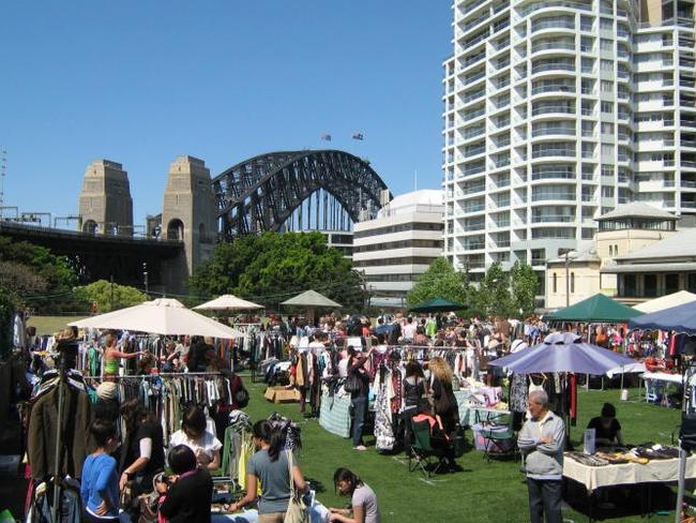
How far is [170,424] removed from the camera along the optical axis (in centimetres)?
945

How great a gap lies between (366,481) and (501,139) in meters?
68.9

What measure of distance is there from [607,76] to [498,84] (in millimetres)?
10972

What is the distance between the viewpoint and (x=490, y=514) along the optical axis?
27.3ft

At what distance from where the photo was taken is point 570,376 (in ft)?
36.3

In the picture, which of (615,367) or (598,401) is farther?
(598,401)

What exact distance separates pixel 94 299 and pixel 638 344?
4371 centimetres

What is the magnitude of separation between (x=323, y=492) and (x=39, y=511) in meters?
3.88

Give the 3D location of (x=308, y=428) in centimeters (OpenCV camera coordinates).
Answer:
(-73, 310, 1345)

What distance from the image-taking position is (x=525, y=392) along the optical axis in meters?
11.3

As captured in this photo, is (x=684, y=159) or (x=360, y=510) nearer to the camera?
(x=360, y=510)

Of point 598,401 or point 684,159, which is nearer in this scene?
point 598,401

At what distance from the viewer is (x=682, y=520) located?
730 centimetres

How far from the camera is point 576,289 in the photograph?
60.0 m

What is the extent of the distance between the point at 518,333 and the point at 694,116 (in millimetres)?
54361

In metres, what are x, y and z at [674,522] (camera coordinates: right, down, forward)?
(3.63, 2.91, 8.05)

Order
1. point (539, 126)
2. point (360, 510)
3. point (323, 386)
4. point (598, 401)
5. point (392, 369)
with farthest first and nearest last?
point (539, 126), point (598, 401), point (323, 386), point (392, 369), point (360, 510)

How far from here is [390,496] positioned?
9008 mm

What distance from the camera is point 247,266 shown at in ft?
262

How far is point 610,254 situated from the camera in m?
56.9

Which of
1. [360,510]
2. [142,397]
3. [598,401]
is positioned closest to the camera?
[360,510]

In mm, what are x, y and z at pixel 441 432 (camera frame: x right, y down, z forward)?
(1310, 2388, 10094)

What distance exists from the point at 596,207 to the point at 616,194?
306 centimetres
